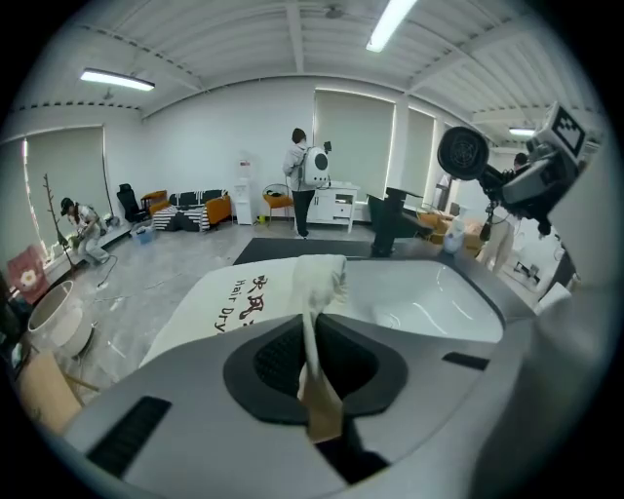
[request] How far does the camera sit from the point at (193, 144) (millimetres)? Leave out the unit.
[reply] 2067
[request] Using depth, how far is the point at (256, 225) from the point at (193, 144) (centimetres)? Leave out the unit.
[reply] 211.0
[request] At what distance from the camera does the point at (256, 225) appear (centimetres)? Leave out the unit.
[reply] 256.9
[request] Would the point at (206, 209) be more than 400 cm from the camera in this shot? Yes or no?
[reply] no
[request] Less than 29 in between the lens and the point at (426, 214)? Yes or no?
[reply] no
